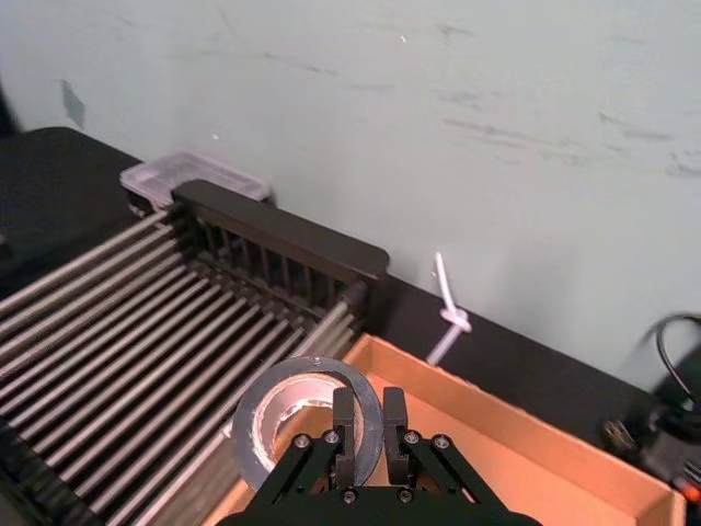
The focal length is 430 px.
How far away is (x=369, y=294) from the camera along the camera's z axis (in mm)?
297

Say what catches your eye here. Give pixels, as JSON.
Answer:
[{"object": "grey roll", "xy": [274, 422]}]

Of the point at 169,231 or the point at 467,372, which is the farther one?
the point at 169,231

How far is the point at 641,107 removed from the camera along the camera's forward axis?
0.239 metres

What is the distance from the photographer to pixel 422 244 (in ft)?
1.279

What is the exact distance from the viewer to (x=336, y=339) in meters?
0.294

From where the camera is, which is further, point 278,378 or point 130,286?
point 130,286

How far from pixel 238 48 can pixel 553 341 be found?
1.254 feet

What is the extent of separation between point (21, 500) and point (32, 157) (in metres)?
0.561

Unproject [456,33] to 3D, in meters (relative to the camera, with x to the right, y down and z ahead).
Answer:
(0.066, -0.152, 0.276)

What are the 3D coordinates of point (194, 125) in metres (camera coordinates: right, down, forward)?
(-0.185, -0.168, 0.501)

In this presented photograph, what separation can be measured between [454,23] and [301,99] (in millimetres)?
156

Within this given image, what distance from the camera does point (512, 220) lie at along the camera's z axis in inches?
12.74

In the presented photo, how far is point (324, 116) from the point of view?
379 millimetres

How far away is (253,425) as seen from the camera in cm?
17.4

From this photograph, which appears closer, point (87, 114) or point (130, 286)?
point (130, 286)

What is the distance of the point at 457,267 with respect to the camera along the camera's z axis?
0.379m

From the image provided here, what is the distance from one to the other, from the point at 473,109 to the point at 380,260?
12.2 centimetres
